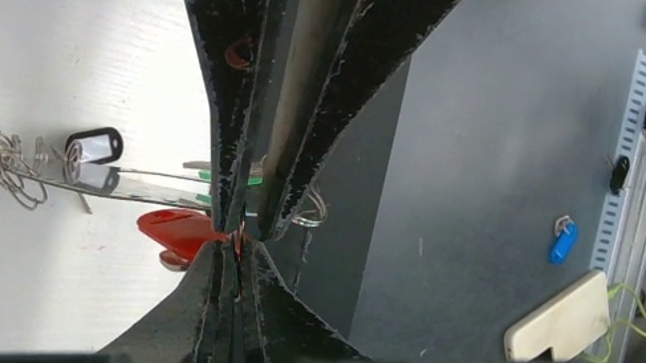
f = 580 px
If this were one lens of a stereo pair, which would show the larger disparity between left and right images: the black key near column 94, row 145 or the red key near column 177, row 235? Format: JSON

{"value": "the red key"}

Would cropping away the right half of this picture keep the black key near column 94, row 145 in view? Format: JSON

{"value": "yes"}

